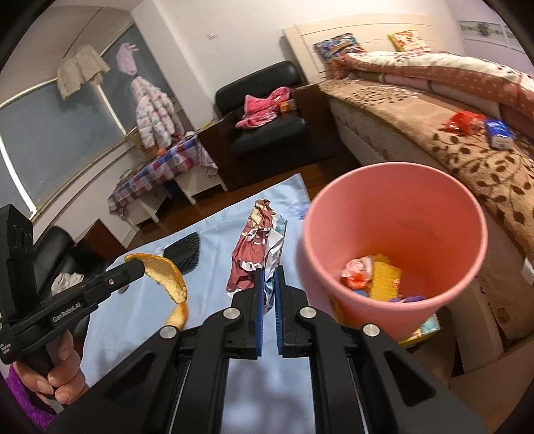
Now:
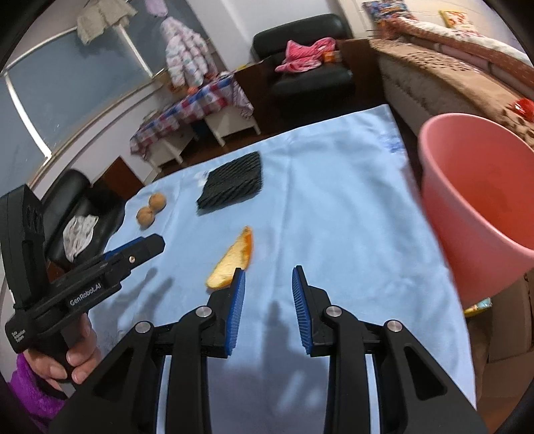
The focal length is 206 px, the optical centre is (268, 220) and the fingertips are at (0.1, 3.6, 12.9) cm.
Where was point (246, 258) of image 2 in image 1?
[184, 317]
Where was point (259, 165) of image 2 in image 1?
[197, 244]
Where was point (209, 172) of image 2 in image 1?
[164, 248]
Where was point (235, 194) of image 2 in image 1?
[179, 269]
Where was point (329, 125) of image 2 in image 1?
[251, 202]
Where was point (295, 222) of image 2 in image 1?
[216, 291]
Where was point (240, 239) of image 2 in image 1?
[179, 304]
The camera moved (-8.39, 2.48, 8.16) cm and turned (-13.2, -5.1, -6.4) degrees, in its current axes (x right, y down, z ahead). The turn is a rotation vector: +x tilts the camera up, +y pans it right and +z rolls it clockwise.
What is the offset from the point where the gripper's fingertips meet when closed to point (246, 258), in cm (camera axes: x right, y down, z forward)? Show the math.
In image 1: (184, 317)
Lens distortion: too large to triangulate
Depth: about 19.5 cm
Right of the camera = (x - centre x) * depth / focal length = (246 - 268) * 19.5 / 206 = -2.1 cm
Down from the camera = (y - centre y) * depth / focal length = (258 - 220) * 19.5 / 206 = 3.6 cm
Offset = (right, down, depth) - fingertips = (-2.1, 3.6, 19.5) - (0.1, 3.6, 12.9) = (-2.2, 0.0, 6.6) cm
Would closing now pinch that exact spot? no
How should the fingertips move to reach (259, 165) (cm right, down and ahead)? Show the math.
In image 1: (197, 244)
Lens distortion: too large to triangulate
Depth: about 28.1 cm
Right of the camera: about -1.2 cm
Down from the camera: about -7.7 cm
Offset = (right, down, depth) - fingertips = (-1.2, -7.7, 28.1) - (0.1, 3.6, 12.9) = (-1.3, -11.3, 15.2) cm
Would closing now pinch that exact spot? no
